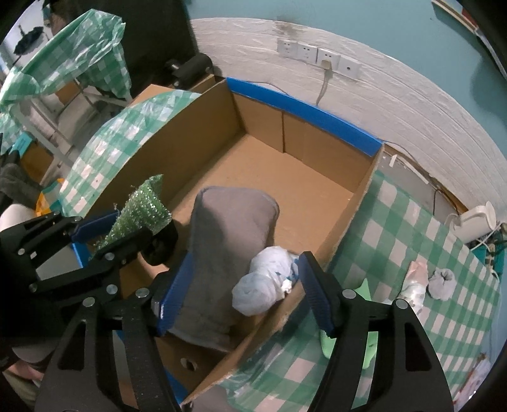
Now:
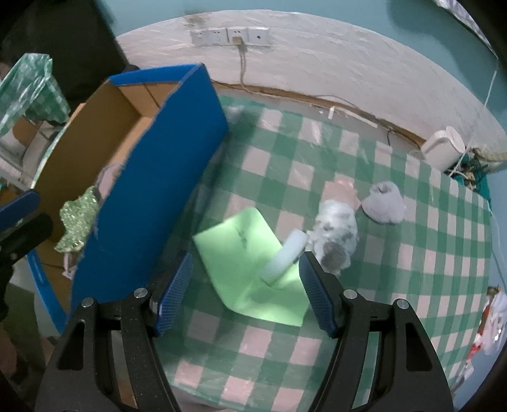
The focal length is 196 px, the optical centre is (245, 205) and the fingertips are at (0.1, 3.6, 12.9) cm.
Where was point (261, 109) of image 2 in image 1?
[382, 181]
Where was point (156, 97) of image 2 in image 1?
[286, 128]
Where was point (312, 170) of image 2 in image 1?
[405, 249]
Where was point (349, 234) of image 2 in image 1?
[420, 310]
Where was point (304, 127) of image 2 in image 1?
[409, 208]
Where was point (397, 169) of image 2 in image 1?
[454, 256]
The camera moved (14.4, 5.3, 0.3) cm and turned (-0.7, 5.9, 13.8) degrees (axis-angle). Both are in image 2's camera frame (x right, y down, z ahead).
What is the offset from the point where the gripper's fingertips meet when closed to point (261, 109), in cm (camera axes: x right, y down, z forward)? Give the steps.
Match in image 1: (382, 181)
Lens distortion: too large to triangulate
Estimated depth ≈ 26.0 cm
Right of the camera ≈ 2.3 cm
Down from the camera ≈ -13.8 cm
Offset = (right, down, depth) − fingertips = (2.3, -13.8, 26.0) − (0.1, 3.6, 12.9) = (2.2, -17.4, 13.1) cm
Between the fingers? no
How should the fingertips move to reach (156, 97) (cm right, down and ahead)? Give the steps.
Match in image 1: (286, 128)
Lens distortion: too large to triangulate
Estimated depth ≈ 24.4 cm
Right of the camera ≈ -13.5 cm
Down from the camera ≈ -16.4 cm
Offset = (right, down, depth) − fingertips = (-13.5, -16.4, 24.4) − (0.1, 3.6, 12.9) = (-13.6, -20.0, 11.5) cm
Between the fingers? no
